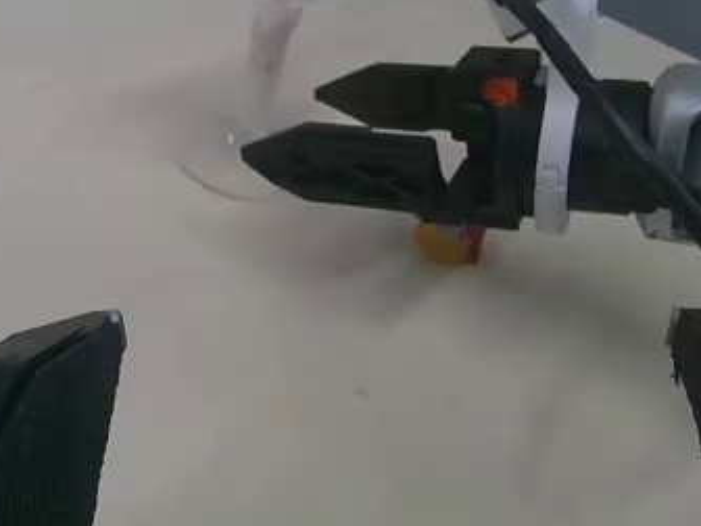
The spot at 647,199 is how far from the camera? Answer: Approx. 27.9 cm.
Range to the spot at 556,424? Answer: Approx. 30.8 cm.
Kindly provide the distance between the spot at 376,362 and the spot at 422,307. Answer: Approx. 4.1 cm.
What is the distance between the camera and the spot at 376,362? Answer: Approx. 31.0 cm.
What's the range from the camera to the spot at 499,172? Answer: Approx. 28.8 cm.
